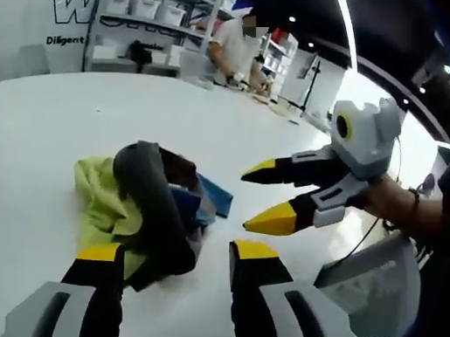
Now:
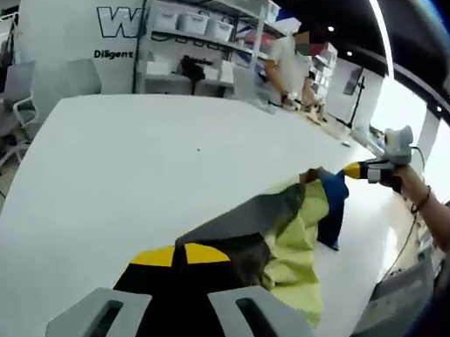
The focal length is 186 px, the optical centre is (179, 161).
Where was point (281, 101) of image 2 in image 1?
[226, 82]
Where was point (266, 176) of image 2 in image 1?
[166, 134]
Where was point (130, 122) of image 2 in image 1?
[49, 94]
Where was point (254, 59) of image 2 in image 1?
[205, 44]
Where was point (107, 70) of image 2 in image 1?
[58, 56]
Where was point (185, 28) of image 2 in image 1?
[136, 12]
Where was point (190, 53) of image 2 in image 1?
[142, 38]
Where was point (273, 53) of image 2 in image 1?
[218, 35]
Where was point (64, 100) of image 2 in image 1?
[7, 81]
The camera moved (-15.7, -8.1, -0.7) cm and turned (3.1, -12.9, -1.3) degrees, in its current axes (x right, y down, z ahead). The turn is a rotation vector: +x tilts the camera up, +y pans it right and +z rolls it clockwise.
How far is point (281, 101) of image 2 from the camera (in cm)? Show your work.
Match in image 1: (226, 82)
Lens distortion: too large to triangulate
Depth by eye ≈ 131.2 cm
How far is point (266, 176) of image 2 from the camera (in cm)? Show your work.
Match in image 1: (166, 134)
Lens distortion: too large to triangulate
Depth by eye ≈ 44.8 cm
